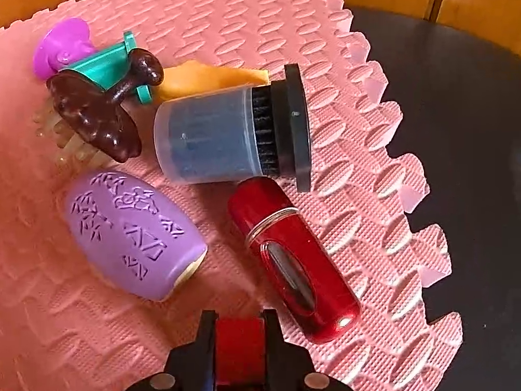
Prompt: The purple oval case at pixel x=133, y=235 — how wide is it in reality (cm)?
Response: Roughly 4.2 centimeters.

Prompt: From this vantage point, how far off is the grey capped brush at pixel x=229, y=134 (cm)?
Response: Roughly 12.1 centimeters.

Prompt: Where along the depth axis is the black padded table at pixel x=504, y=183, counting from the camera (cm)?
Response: Roughly 16.4 centimeters.

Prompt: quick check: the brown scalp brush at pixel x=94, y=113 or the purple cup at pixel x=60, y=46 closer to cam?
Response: The brown scalp brush.

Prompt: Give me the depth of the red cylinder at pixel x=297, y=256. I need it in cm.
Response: Roughly 11.6 centimeters.

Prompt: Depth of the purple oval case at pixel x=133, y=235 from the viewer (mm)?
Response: Roughly 118 millimeters.

